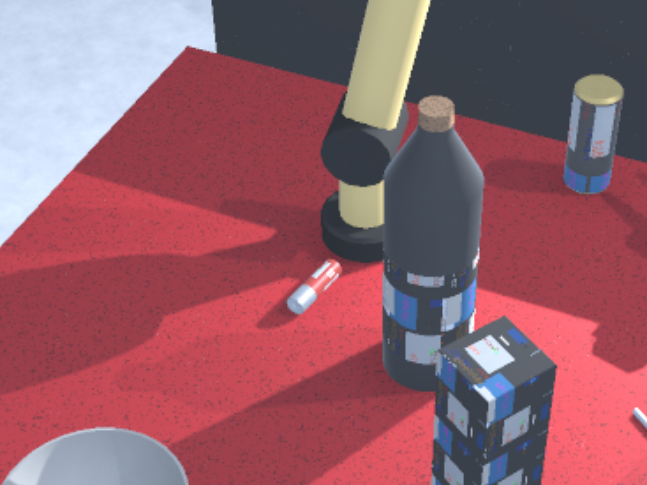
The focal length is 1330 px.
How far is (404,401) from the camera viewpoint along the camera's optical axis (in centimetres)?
127.8

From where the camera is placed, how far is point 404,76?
128.0cm

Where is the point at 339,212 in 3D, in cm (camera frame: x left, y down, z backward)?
(-1.7, -3.2, -142.9)

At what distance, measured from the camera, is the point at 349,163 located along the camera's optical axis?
1.338 m

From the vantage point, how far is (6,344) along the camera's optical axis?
134.9 cm

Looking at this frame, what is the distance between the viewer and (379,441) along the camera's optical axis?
124.3 centimetres

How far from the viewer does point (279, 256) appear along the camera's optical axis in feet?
4.699

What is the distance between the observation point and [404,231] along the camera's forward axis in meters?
1.156

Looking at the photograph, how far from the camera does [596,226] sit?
4.769 ft

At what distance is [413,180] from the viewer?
112.7cm
